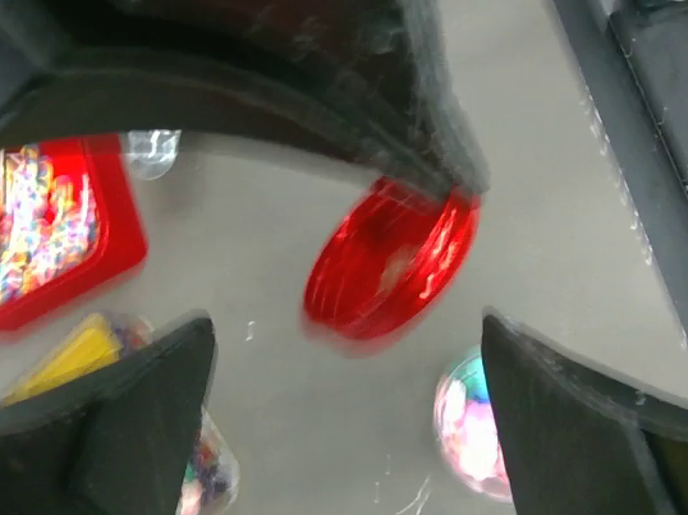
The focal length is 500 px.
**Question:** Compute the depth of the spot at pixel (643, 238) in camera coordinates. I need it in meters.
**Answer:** 0.345 m

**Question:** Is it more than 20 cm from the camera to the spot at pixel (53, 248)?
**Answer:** yep

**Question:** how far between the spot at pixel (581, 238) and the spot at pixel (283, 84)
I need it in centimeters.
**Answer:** 33.0 cm

